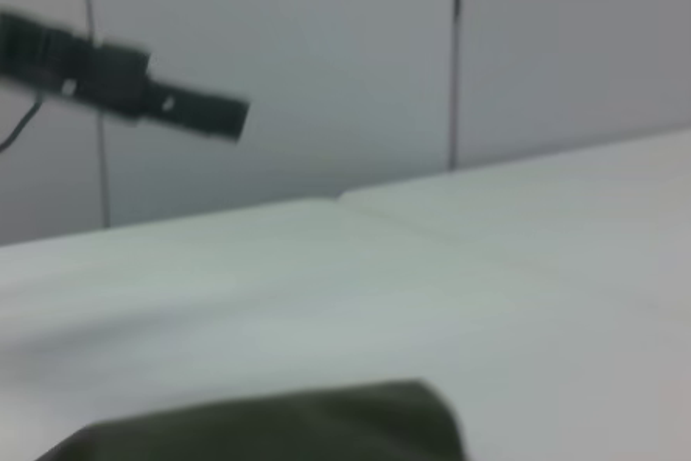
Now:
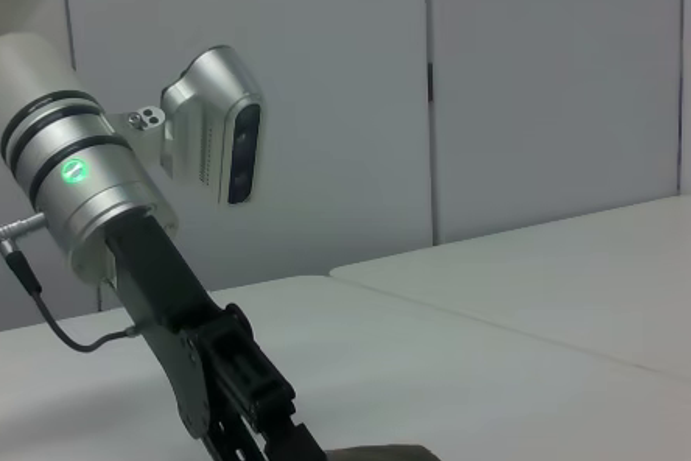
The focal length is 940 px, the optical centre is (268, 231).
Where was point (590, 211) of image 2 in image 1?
[613, 140]
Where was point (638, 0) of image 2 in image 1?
out of view
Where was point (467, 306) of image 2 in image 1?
[478, 234]
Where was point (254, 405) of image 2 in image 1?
moved
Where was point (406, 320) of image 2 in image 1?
[414, 247]
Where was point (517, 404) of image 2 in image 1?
[520, 337]
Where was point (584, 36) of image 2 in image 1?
out of view
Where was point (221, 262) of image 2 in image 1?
[231, 181]
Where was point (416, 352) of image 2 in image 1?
[421, 281]
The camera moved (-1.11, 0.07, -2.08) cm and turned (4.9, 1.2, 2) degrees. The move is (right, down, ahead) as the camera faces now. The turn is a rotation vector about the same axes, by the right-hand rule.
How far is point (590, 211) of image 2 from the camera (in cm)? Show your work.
Same point in image 1: (613, 140)
Lens distortion: small
Without the rotation = (613, 140) rotated by (-4.9, -1.2, -2) degrees = (587, 210)
Parallax in x = 587 - 590 = -3 px, too small to triangulate
Estimated depth ~ 121.7 cm
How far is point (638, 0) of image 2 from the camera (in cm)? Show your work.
Same point in image 1: out of view, so can't triangulate
Estimated depth ~ 119.3 cm
